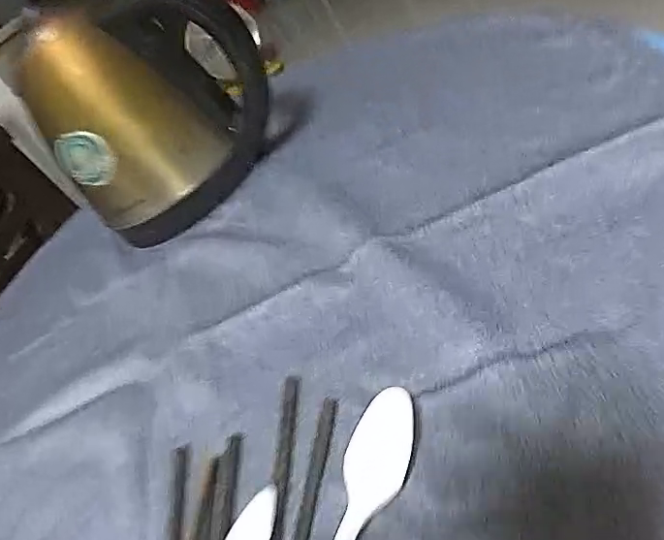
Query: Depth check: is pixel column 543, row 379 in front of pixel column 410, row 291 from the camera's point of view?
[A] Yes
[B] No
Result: A
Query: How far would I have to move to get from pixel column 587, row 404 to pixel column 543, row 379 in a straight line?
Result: 2.3cm
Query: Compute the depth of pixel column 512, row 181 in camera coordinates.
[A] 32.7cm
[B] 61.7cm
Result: A
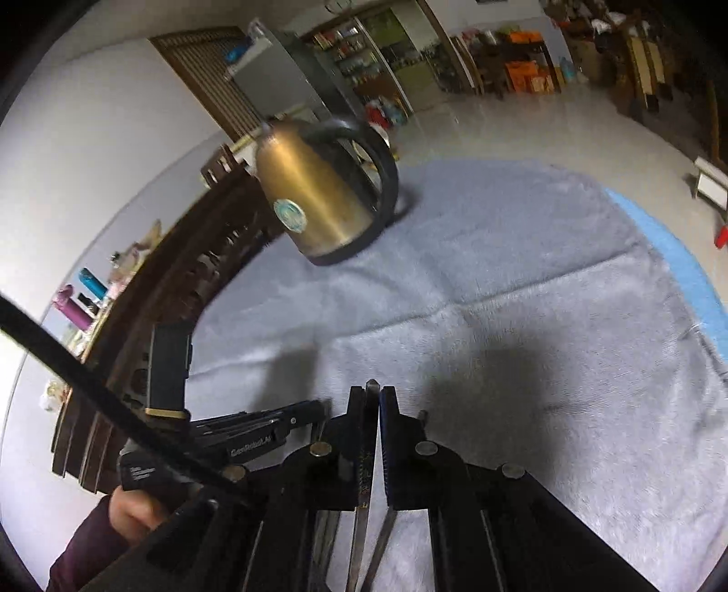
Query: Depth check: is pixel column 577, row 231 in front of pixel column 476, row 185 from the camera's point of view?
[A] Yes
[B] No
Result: A
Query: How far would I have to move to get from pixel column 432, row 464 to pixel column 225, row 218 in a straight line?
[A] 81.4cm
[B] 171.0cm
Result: A
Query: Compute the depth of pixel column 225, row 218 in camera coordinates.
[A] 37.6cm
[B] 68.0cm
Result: B
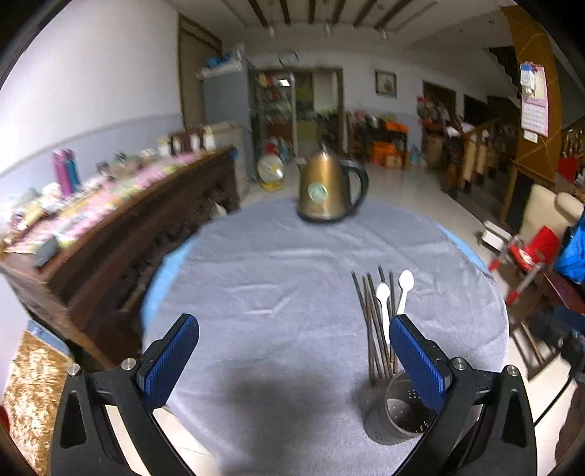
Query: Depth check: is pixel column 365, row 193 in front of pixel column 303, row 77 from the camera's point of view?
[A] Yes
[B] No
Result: A
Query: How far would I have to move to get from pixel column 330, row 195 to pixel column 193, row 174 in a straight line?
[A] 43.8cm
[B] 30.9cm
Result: A
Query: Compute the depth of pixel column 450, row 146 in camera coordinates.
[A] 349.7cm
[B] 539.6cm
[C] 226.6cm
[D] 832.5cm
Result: C
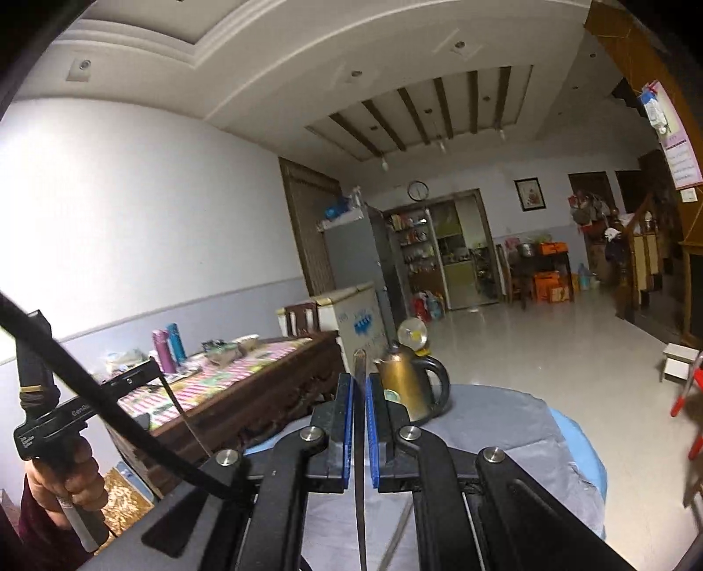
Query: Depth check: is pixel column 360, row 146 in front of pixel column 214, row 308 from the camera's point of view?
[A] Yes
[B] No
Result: B
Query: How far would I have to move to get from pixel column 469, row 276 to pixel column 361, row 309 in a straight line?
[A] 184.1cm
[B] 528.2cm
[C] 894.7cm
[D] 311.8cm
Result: D
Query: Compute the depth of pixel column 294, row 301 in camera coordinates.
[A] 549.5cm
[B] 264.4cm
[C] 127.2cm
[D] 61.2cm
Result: B
